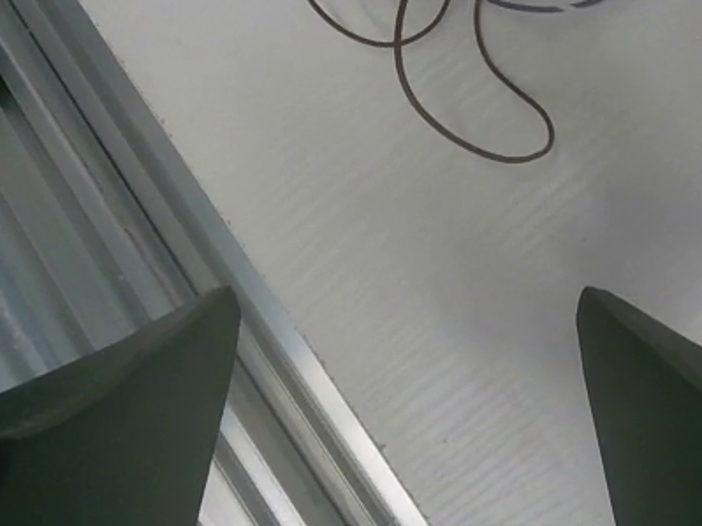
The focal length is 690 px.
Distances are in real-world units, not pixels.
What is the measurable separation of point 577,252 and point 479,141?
0.05 metres

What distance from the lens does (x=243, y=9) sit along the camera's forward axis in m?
0.27

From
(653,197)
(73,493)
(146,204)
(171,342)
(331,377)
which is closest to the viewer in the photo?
(73,493)

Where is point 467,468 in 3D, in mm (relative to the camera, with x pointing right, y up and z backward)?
(41, -72, -240)

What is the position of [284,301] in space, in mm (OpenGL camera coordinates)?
(-25, -14, -263)

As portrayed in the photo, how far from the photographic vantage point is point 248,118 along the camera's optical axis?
0.27 meters

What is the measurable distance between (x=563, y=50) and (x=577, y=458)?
0.450 feet

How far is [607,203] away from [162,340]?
0.16 m

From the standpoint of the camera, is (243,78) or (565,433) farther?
(243,78)

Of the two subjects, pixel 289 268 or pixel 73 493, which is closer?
pixel 73 493

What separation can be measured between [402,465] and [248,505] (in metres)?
0.07

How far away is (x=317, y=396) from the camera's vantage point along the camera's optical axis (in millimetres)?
259

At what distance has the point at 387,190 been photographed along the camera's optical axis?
0.25m

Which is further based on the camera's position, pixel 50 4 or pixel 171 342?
pixel 50 4

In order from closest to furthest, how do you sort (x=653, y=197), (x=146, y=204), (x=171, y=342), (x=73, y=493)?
(x=73, y=493) → (x=171, y=342) → (x=653, y=197) → (x=146, y=204)

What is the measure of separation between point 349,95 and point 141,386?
0.563 ft

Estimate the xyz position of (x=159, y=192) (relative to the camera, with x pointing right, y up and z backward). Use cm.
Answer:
(-7.7, 2.9, -28.2)

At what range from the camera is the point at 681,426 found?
0.304ft

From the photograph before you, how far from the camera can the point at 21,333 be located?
0.999ft

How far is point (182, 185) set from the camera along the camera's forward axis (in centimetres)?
27.8

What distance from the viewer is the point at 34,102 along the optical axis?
11.82 inches

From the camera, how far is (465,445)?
0.24 meters
